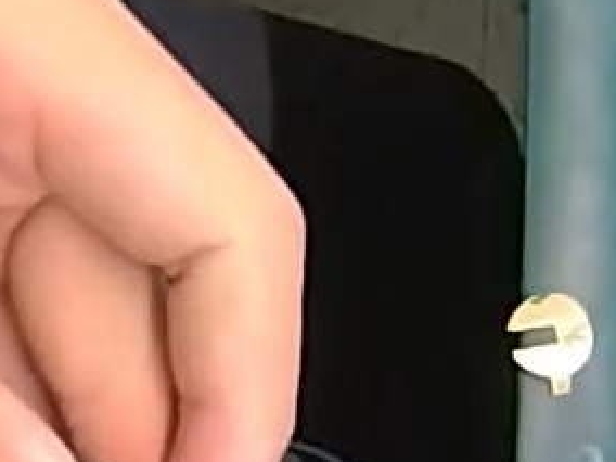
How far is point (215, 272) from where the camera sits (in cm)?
16.4

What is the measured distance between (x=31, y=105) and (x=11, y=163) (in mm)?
11

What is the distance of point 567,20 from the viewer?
0.30 m

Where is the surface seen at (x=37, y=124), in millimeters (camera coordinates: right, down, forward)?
(-33, -13, 159)

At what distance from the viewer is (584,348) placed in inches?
11.11

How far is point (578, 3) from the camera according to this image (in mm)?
306

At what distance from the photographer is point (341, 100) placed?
0.55 metres

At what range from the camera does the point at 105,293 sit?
0.18 m

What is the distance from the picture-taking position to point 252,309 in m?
0.17

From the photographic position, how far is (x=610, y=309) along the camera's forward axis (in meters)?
0.29

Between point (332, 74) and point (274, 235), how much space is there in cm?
39.8

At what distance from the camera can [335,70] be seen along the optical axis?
0.56 metres

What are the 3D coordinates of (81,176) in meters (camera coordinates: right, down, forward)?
(-0.028, -0.007, 0.161)

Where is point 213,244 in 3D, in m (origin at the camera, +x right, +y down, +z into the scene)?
(-0.012, 0.002, 0.163)

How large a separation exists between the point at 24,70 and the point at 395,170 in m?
0.39
